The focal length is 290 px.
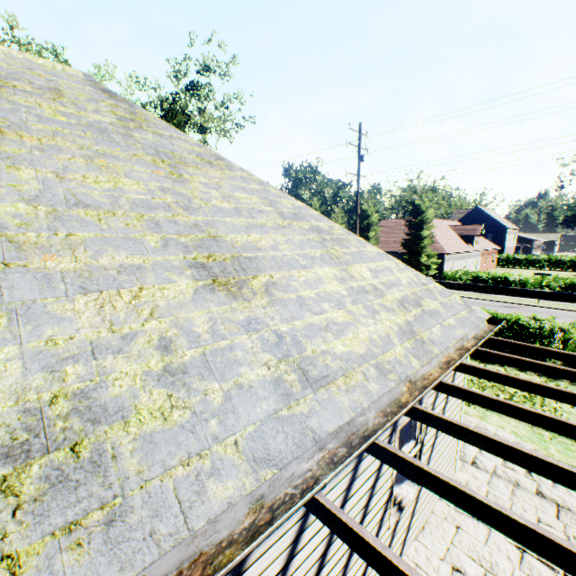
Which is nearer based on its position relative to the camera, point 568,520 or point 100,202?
point 100,202

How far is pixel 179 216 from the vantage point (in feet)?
11.1

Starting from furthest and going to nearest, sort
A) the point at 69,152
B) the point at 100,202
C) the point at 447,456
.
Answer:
the point at 447,456, the point at 69,152, the point at 100,202

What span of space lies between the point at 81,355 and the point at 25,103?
3.85 metres

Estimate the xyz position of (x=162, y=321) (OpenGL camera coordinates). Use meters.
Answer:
(-0.99, -0.27, -2.28)

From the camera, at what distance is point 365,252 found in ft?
16.8

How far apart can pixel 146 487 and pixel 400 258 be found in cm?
3801

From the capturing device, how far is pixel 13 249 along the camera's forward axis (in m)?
2.15

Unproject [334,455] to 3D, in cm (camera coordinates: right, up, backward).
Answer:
(37, -134, -229)

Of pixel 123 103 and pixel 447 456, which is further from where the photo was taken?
pixel 447 456

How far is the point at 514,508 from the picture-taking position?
5.36 meters

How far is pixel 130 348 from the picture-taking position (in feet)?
6.61

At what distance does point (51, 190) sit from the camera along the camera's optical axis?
109 inches

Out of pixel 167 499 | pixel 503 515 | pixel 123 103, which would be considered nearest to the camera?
pixel 167 499

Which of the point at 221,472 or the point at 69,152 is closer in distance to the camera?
the point at 221,472

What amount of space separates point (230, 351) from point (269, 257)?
1.56 metres

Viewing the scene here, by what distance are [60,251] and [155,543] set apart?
2.15 meters

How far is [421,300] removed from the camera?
4746 mm

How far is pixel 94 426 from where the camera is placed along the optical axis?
5.30 ft

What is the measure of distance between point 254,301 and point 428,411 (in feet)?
6.99

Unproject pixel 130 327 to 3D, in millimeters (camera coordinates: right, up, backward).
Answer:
(-1161, -289, -2129)

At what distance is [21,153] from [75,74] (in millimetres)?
3215

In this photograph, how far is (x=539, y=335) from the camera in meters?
11.4
